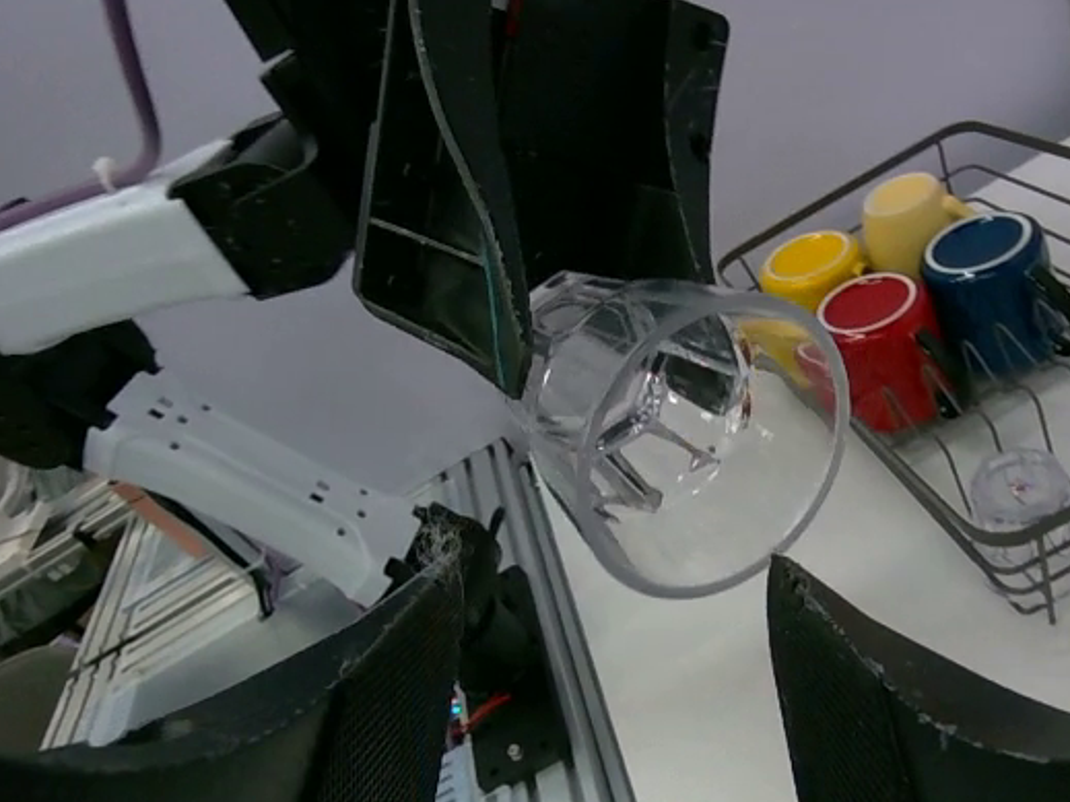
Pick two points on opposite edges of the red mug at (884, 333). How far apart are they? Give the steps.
True size ~ 11.5 cm
Edge pixels: (864, 276), (916, 426)
Size in the image = sqrt((916 - 864)**2 + (426 - 276)**2) = 159 px
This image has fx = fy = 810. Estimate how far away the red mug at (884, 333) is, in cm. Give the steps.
Distance from the camera = focal length * true size / size in the image = 810 * 11.5 / 159 = 58.6 cm
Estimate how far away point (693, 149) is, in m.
0.237
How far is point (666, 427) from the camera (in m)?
0.186
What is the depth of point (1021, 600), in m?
0.478
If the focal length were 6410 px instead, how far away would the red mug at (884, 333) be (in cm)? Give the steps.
Distance from the camera = focal length * true size / size in the image = 6410 * 11.5 / 159 = 463.6 cm
